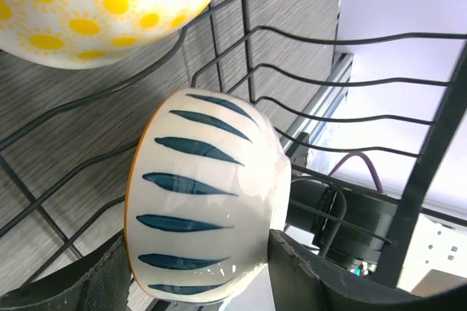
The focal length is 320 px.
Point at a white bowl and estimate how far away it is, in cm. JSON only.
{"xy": [208, 182], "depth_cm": 12.1}
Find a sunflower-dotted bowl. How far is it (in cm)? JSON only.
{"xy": [62, 34], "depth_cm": 9.2}
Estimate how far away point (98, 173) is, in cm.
17.3
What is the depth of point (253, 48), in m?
0.267
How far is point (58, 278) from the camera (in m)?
0.087
